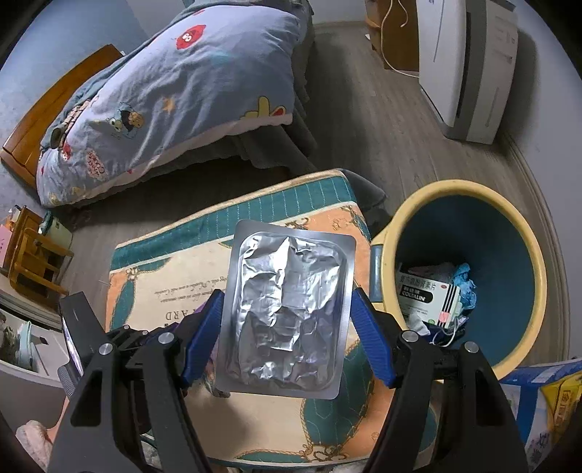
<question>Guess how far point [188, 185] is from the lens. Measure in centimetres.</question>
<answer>I'd say 78.6 cm.</answer>
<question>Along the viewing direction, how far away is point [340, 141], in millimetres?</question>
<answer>683 mm, roughly.</answer>
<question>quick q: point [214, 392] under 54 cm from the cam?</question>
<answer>yes</answer>
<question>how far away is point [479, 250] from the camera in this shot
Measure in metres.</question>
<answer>Depth: 0.281 m.</answer>
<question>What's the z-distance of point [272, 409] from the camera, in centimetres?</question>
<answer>20.4 cm, roughly.</answer>
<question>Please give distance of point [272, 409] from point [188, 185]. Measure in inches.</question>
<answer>Around 31.4 in.</answer>
